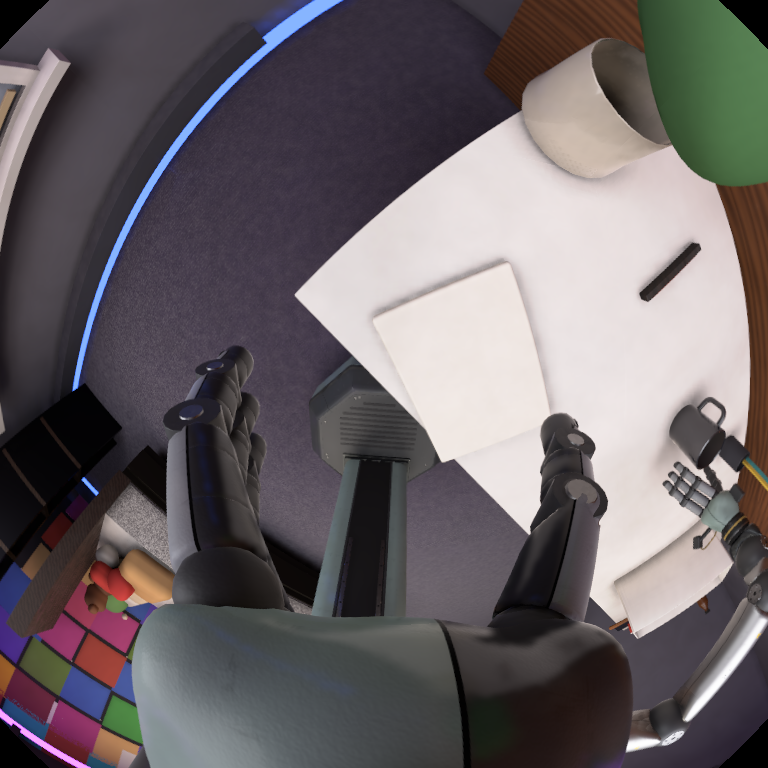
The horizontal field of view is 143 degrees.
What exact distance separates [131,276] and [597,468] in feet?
6.189

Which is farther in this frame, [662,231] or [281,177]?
[281,177]

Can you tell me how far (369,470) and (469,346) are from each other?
79.0 centimetres

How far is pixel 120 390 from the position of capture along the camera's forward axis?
1389 millimetres

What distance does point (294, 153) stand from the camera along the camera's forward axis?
0.873 metres

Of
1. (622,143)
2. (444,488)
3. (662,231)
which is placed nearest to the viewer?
(622,143)

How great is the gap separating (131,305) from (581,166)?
1.771 meters

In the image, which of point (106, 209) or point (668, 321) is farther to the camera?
point (106, 209)

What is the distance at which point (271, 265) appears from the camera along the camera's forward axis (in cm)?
107.0

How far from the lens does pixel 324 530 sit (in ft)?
5.700

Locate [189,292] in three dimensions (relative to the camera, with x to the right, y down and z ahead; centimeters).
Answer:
(-85.7, -40.3, 112.4)

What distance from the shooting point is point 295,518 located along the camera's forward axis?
1.706 m

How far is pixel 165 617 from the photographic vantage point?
0.080ft

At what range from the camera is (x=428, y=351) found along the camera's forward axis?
1.209 ft

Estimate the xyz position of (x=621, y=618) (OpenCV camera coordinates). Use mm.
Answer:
(1288, 1271, 950)

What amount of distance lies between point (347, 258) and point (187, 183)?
1.190 m

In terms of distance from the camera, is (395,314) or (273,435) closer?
(395,314)

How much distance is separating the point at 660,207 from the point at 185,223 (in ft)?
4.919

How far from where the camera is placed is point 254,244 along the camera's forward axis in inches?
40.70

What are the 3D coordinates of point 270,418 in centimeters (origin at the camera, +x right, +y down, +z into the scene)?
(-53.8, 16.3, 138.1)

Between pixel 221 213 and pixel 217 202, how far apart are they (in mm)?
54

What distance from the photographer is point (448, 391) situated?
15.39 inches

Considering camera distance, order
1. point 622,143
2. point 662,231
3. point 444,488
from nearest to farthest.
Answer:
point 622,143
point 662,231
point 444,488
